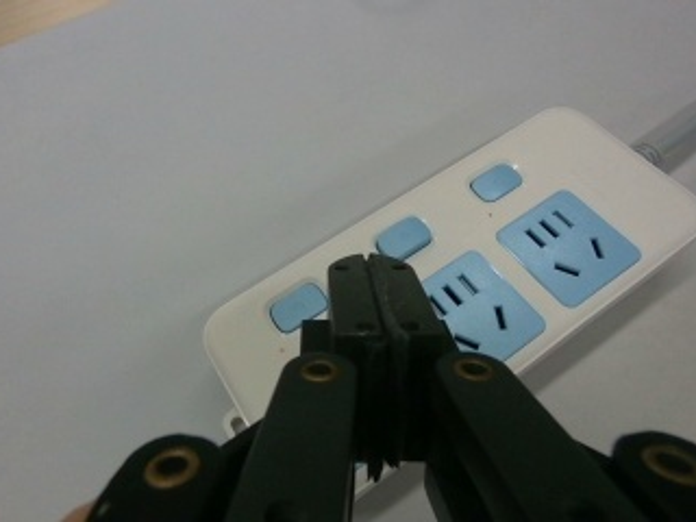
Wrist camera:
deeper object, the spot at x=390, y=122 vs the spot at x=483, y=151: spot at x=390, y=122
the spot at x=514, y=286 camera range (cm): 15
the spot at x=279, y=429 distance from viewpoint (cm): 6
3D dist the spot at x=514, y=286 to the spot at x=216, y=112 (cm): 17
